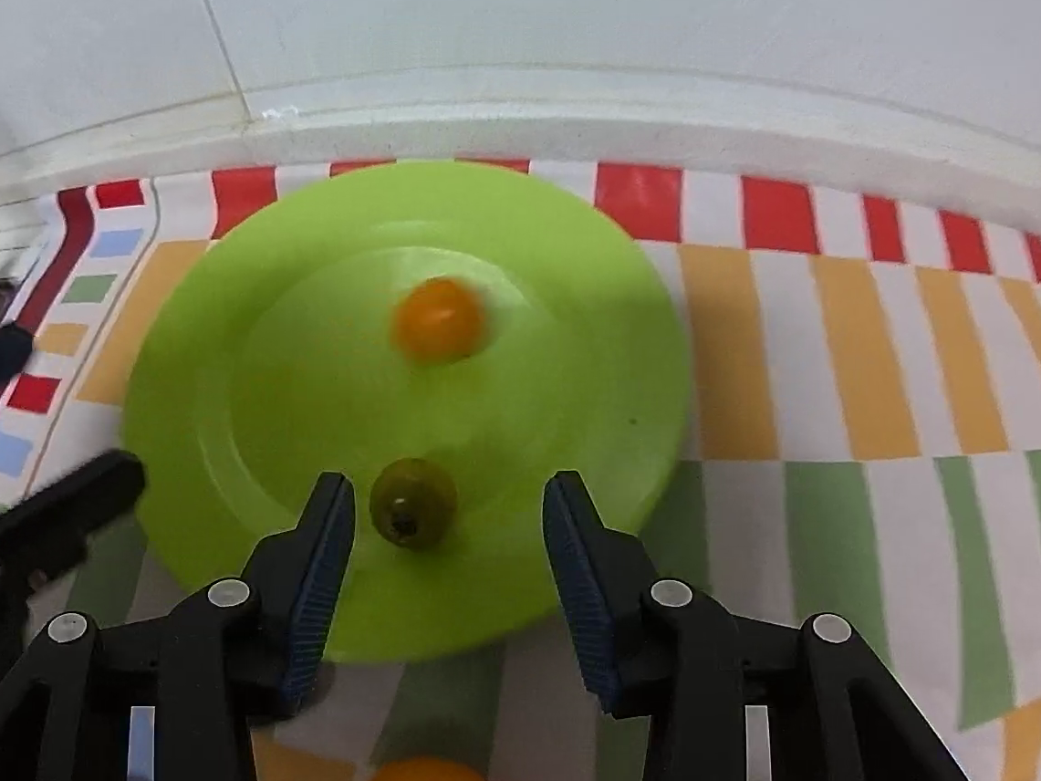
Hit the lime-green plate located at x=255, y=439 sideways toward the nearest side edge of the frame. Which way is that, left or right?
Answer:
left
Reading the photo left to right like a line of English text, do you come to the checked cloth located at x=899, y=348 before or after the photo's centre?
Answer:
after
